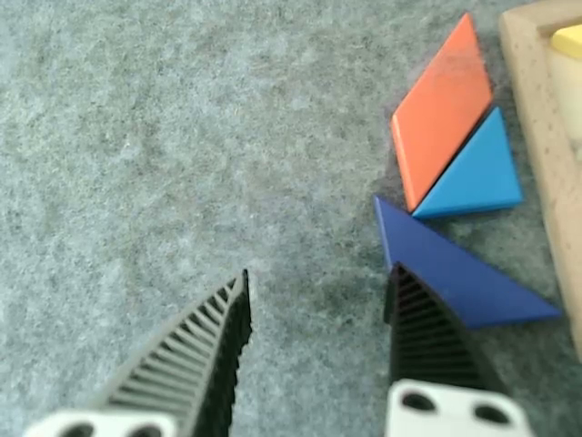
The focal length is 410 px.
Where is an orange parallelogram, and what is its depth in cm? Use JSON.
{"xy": [443, 109], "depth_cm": 14.5}
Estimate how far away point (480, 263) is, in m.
0.130
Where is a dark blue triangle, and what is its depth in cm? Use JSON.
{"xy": [459, 278], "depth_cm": 13.0}
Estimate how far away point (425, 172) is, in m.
0.142
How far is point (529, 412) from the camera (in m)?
0.126
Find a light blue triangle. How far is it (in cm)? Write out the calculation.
Pixel: (477, 174)
Opposite edges: (453, 160), (513, 206)
Apparent size = sqrt((513 - 453)^2 + (206 - 160)^2) = 76 px
Physical size: about 2.4 cm
Depth = focal length * physical size / apparent size = 410 * 2.4 / 76 = 12.9 cm
